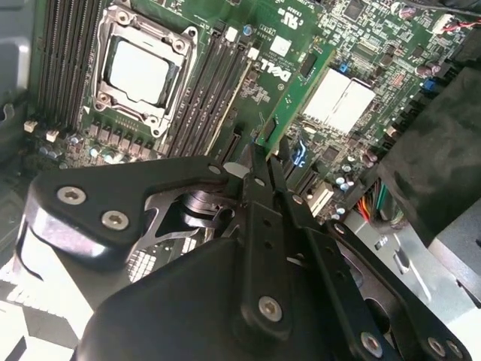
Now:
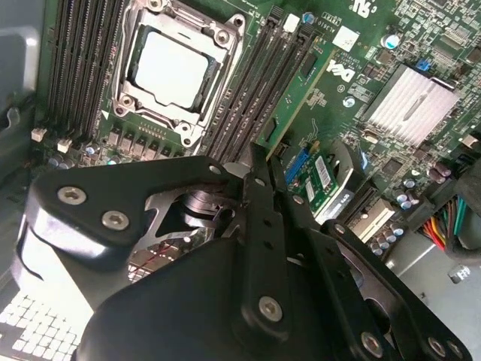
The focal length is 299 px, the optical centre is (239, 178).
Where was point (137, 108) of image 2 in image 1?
[112, 104]
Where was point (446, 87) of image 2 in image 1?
[365, 86]
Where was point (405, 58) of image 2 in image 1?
[330, 61]
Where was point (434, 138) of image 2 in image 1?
[363, 129]
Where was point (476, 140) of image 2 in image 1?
[395, 130]
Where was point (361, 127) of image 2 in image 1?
[301, 119]
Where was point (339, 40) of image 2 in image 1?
[275, 47]
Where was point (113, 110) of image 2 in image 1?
[93, 106]
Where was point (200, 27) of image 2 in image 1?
[160, 37]
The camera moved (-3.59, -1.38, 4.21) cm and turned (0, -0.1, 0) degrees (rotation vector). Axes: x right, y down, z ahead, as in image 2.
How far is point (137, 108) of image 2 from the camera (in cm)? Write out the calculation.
Match in image 1: (112, 104)
Lens distortion: small
Without the rotation = (112, 104) rotated by (0, 0.1, 0) degrees = (113, 104)
Disparity in x = 113 - 137 = -24 px
Pixels from centre = 113 - 239 = -126 px
Depth = (focal length * move right - pixels from centre * move ahead) / disparity = (299 * (-3.59) - (-126) * 4.21) / (-24) = (-1073.41 - (-530.46)) / (-24) = -542.95 / (-24) = 22.6 cm
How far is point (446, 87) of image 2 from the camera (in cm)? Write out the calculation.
Match in image 1: (365, 86)
Lens distortion: small
Without the rotation = (365, 86) rotated by (0, 0.1, 0) degrees = (366, 86)
Disparity in x = 366 - 446 = -80 px
Pixels from centre = 366 - 239 = 127 px
Depth = (focal length * move right - pixels from centre * move ahead) / disparity = (299 * (-3.59) - 127 * 4.21) / (-80) = (-1073.41 - 534.67) / (-80) = -1608.08 / (-80) = 20.1 cm
